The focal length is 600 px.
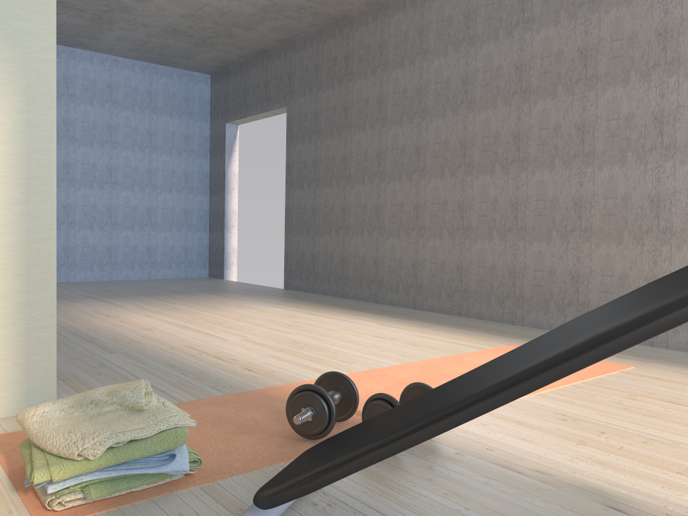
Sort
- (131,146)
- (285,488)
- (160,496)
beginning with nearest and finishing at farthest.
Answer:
1. (285,488)
2. (160,496)
3. (131,146)

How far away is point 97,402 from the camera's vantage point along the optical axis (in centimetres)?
161

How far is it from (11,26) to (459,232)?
11.5 ft

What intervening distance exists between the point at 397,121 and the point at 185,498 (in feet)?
14.3

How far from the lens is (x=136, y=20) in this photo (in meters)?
6.05

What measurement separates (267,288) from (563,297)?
3.60 meters

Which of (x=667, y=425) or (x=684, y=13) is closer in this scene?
(x=667, y=425)

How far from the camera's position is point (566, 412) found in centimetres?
224

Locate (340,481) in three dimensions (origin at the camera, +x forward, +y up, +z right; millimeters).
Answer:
(1583, -594, -10)

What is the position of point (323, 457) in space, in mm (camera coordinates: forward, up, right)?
(1213, -406, -42)

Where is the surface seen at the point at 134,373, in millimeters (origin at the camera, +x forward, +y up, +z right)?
(2715, -525, -957)

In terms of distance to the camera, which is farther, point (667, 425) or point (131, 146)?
point (131, 146)

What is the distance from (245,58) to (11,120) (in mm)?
5636

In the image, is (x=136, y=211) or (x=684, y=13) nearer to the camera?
(x=684, y=13)

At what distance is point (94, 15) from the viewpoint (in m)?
5.94

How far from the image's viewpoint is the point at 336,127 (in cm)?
601

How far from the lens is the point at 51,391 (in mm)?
2145

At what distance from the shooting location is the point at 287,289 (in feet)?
22.1

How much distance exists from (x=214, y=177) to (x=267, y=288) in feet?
6.97

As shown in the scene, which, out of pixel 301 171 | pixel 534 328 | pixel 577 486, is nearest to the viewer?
pixel 577 486

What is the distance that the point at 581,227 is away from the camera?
398 centimetres

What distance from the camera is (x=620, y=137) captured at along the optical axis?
12.4ft

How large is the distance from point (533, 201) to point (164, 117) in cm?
527
